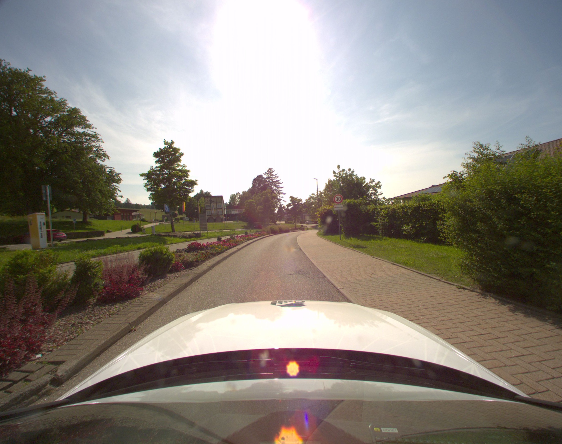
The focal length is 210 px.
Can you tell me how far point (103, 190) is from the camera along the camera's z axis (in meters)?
33.2

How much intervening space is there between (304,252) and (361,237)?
533 centimetres

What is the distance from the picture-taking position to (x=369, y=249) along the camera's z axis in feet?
30.1

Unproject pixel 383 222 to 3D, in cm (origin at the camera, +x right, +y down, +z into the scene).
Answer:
(712, 12, 1514)

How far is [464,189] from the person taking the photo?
368 cm

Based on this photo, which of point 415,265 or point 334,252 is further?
point 334,252

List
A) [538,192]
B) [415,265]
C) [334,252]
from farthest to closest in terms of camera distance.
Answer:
[334,252], [415,265], [538,192]

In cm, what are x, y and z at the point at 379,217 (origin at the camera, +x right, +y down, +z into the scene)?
(728, -26, 1612)

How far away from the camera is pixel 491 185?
11.3 ft

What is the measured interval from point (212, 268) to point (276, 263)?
2245 mm

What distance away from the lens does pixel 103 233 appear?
108 feet

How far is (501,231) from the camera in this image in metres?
3.16

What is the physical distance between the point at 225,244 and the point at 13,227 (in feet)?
109

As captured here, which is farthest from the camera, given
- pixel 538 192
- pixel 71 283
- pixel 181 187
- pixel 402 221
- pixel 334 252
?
pixel 181 187

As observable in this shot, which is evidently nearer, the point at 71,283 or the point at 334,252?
the point at 71,283

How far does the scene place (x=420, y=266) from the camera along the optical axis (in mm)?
5729

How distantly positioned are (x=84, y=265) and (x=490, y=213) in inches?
279

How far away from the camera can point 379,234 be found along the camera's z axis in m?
16.8

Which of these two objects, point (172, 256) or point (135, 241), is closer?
point (172, 256)

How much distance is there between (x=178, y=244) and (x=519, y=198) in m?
19.8

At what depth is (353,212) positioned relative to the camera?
15.7 meters

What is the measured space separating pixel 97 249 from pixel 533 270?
16.7 meters

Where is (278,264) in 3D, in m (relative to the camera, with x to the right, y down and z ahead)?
(-0.24, 1.58, 7.66)
